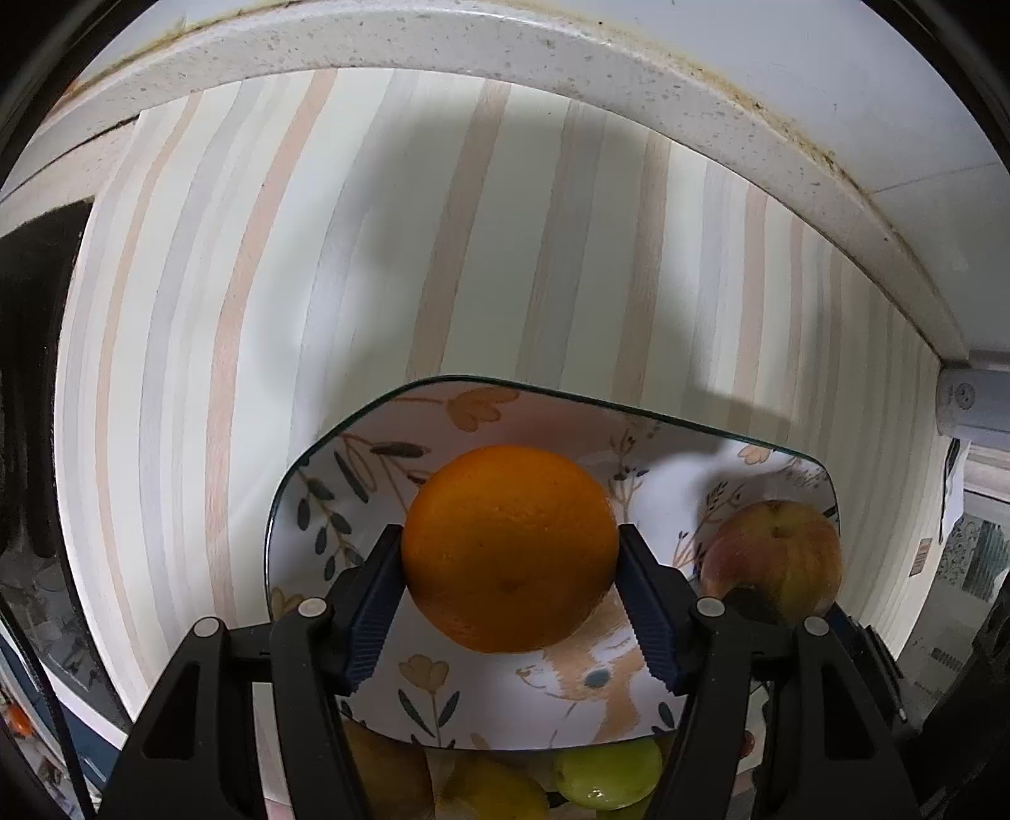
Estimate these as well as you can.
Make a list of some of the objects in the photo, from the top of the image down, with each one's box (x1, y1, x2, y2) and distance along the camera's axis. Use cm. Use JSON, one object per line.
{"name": "white patterned plate", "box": [266, 377, 837, 749], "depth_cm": 14.6}
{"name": "red apple", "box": [701, 500, 841, 624], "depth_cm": 10.9}

